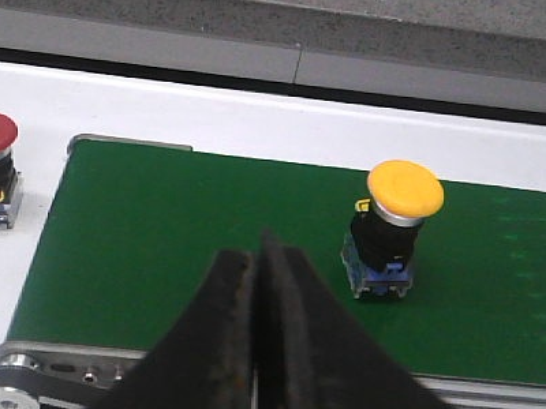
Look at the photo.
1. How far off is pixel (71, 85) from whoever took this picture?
0.573 metres
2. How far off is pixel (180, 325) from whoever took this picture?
0.092 metres
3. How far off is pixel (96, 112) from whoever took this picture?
0.554 metres
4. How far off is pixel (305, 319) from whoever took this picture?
0.093 metres
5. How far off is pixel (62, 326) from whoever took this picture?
0.334 metres
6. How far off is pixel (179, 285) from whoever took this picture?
0.364 metres
